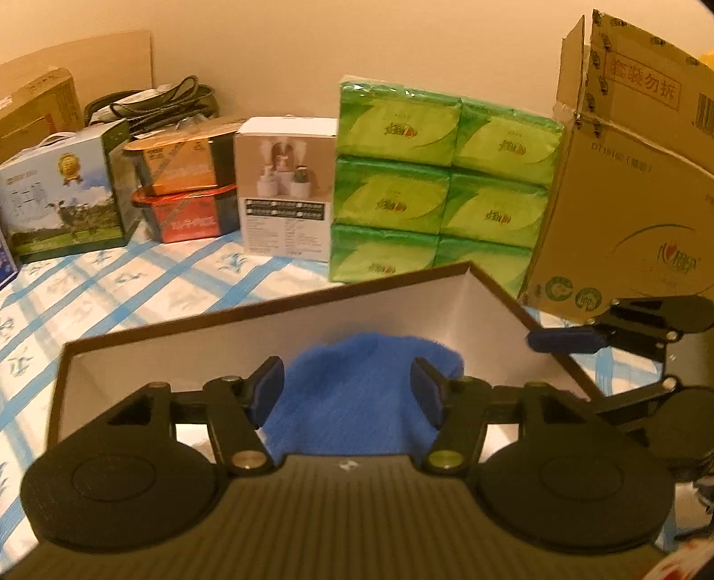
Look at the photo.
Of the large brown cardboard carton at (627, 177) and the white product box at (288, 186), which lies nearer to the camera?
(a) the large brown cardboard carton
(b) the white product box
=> a
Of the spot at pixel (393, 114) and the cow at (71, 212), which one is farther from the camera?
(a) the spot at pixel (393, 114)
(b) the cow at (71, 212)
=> b
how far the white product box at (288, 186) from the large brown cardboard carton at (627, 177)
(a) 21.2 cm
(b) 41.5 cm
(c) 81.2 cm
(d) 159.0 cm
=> b
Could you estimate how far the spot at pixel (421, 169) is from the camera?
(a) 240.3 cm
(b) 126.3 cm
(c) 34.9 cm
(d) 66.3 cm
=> c
